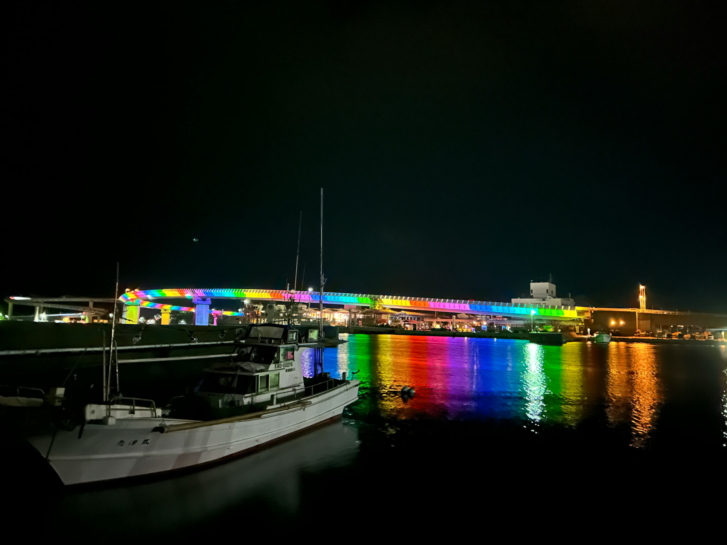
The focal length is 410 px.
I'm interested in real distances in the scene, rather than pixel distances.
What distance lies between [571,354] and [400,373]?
4154 centimetres

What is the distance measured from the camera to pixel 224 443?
13203 mm

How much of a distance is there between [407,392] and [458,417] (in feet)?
18.8

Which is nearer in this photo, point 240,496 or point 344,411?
point 240,496

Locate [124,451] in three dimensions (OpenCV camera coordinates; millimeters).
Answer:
(-6508, 4889, 11258)

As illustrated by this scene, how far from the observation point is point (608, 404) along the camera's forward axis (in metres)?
27.1

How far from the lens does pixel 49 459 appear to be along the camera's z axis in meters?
10.4

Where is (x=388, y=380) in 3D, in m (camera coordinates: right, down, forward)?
(2.09, 9.17, 34.97)

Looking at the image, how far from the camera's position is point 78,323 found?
956 inches

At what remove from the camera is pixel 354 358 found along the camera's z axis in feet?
178

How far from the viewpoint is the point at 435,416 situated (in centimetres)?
2248

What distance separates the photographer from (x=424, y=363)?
164 feet

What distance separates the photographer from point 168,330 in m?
27.8

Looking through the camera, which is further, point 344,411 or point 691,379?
point 691,379

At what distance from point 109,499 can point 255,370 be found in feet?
18.2

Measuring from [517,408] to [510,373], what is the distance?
18937mm

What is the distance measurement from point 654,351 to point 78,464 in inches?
3477

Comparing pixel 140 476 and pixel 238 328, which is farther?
pixel 238 328

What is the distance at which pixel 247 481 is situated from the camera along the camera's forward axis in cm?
1268

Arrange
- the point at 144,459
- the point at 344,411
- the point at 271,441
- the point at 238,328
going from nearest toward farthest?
the point at 144,459, the point at 271,441, the point at 344,411, the point at 238,328

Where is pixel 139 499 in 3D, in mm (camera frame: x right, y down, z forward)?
(-5963, 6033, 10984)

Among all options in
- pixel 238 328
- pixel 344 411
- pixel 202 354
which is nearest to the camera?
pixel 344 411

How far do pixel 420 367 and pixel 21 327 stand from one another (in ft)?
118
